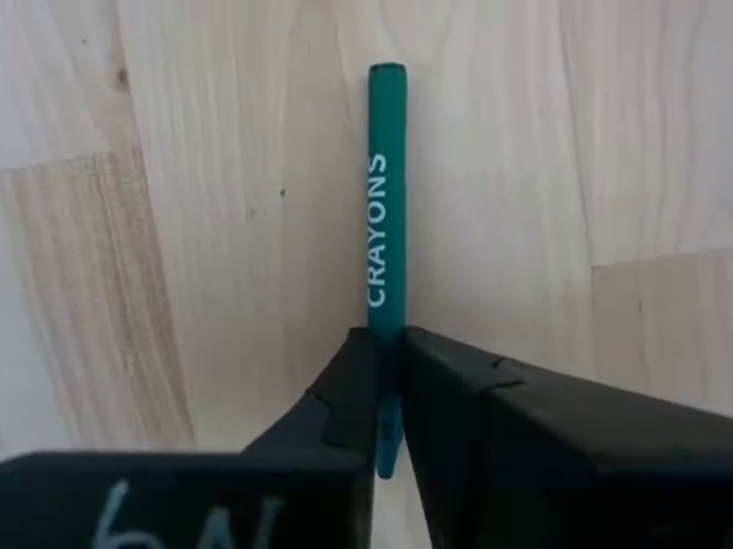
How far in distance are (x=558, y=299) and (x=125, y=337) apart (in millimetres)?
96

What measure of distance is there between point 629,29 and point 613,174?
0.03 metres

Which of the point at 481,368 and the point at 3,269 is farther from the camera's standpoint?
the point at 3,269

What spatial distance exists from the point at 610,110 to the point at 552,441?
3.27 inches

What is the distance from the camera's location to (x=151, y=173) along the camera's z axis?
0.346ft

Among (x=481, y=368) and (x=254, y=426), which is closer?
(x=481, y=368)

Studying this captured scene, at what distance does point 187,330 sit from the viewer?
10.8cm

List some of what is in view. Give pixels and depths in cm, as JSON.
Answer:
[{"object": "green crayon", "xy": [379, 229], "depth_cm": 9.7}]

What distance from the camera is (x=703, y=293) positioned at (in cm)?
10.9

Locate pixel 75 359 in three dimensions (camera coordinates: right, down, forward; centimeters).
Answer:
(-6.6, 1.9, 10.8)

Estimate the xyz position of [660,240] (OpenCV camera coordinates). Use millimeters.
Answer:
(63, -7, 108)

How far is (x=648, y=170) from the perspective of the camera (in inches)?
4.22

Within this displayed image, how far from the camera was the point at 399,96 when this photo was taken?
0.316 feet

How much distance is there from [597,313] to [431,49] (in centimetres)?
6.7

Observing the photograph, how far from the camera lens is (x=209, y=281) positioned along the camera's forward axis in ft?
0.35

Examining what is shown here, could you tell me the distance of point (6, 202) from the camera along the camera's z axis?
10.5cm

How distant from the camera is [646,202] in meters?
0.11

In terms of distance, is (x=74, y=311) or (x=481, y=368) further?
(x=74, y=311)
